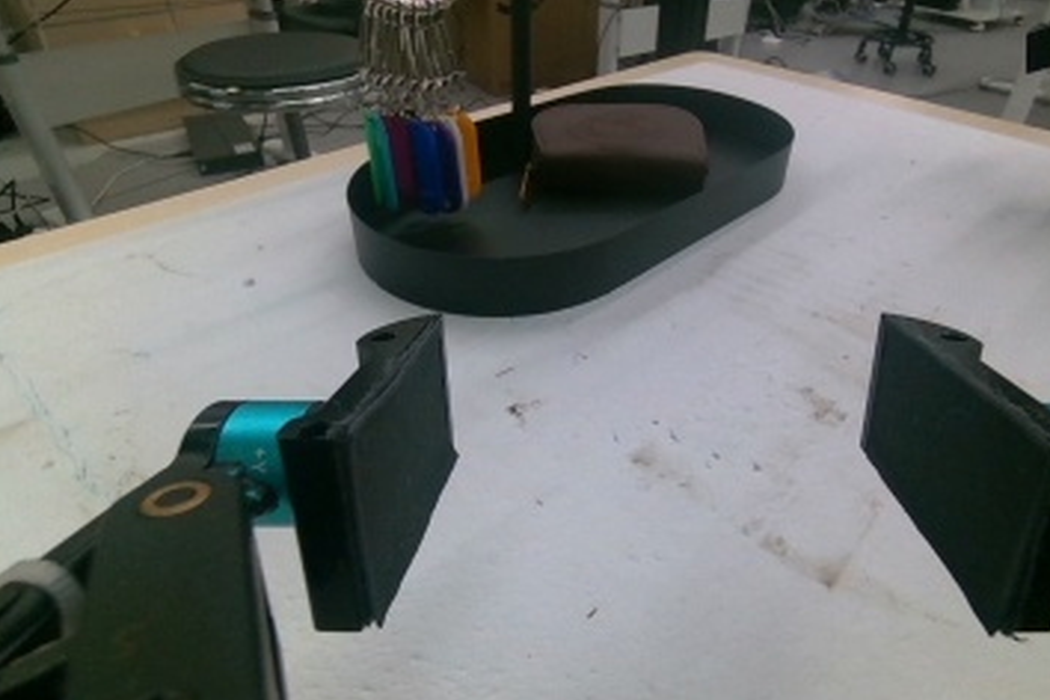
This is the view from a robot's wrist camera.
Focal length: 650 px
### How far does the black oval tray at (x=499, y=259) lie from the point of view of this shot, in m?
Approximately 0.267 m

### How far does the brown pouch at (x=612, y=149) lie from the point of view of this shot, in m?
Approximately 0.376 m

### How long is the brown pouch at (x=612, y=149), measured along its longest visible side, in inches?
Approximately 4.0 in

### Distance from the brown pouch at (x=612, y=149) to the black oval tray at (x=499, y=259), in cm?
Approximately 14.4 cm

